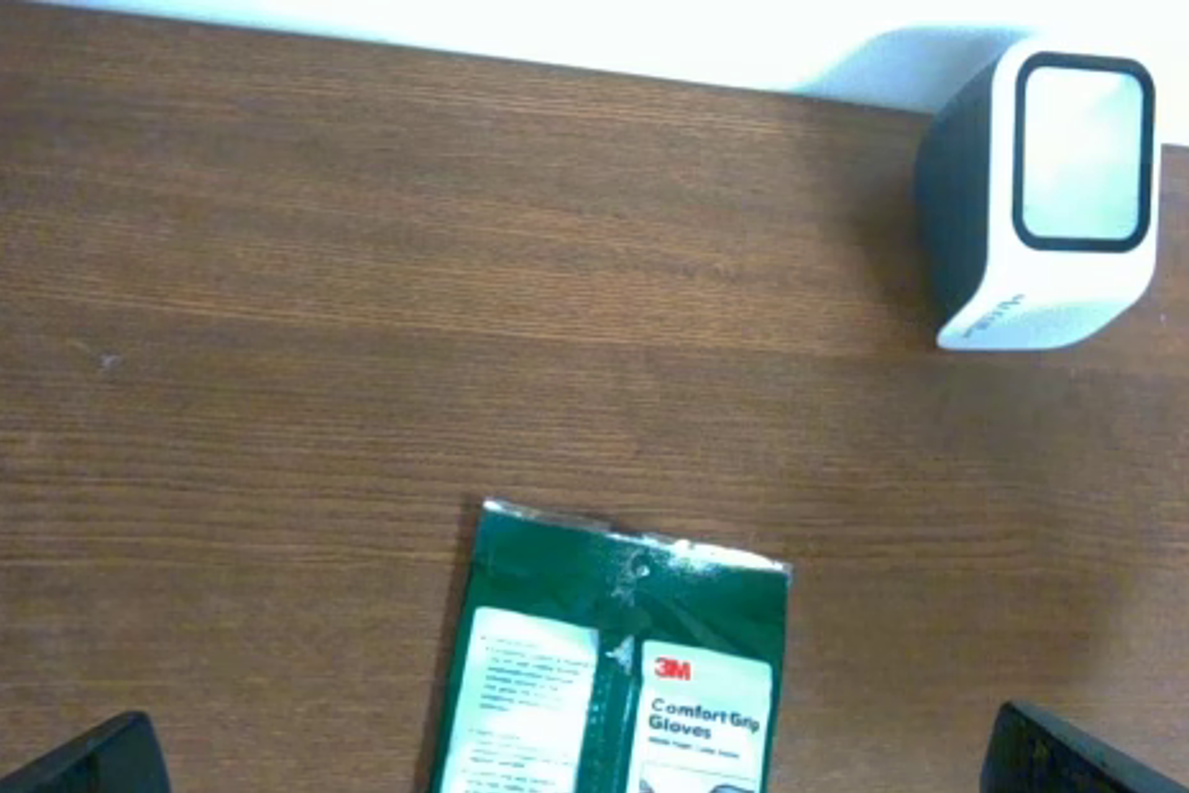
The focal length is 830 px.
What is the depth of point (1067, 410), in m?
0.43
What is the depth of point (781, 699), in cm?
35.8
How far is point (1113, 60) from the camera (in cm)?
36.7
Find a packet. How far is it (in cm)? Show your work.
Position in the image: (614, 681)
Endpoints: (445, 708), (766, 760)
Size in the image = √((766 - 445)² + (760 - 708)²) = 325 px
Physical size ≈ 13.4 cm
Depth = focal length × physical size / size in the image = 830 × 13.4 / 325 = 34.2 cm
